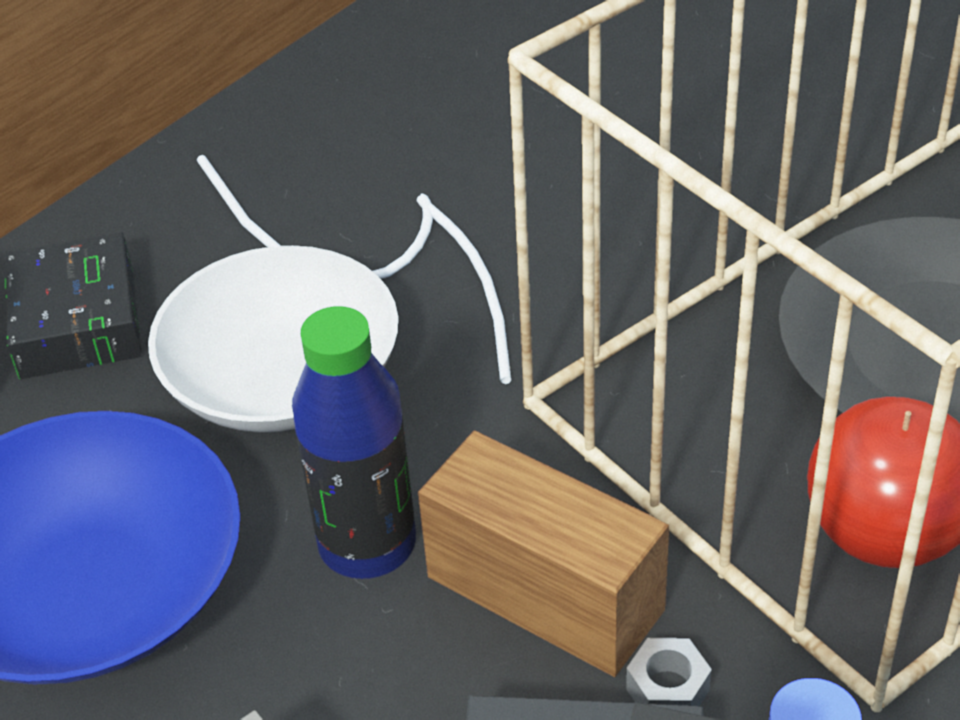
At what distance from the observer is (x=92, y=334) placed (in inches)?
35.53

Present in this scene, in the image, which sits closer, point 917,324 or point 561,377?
point 917,324

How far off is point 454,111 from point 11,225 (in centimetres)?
40.7

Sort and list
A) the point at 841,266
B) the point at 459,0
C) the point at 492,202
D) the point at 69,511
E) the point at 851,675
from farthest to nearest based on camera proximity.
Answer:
the point at 459,0 → the point at 492,202 → the point at 841,266 → the point at 69,511 → the point at 851,675

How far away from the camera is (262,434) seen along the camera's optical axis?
87.8 cm

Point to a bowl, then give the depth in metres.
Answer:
(254, 331), 0.925 metres

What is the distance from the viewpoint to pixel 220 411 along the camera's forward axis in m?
0.878

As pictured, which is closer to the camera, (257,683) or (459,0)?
(257,683)

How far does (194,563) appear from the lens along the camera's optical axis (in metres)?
0.807

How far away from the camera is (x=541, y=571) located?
742 millimetres

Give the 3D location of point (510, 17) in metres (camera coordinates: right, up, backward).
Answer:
(0.020, 0.230, -1.133)

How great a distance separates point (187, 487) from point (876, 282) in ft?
1.274

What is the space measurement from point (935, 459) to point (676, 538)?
0.212m

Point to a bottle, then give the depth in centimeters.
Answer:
[352,447], 74.2 centimeters

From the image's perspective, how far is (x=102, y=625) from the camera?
792 millimetres

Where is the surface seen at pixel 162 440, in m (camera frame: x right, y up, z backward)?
(-0.157, -0.040, -0.834)

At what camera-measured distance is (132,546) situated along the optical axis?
82.5cm

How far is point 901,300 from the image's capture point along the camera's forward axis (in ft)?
3.015

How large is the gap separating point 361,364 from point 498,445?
8.8 cm
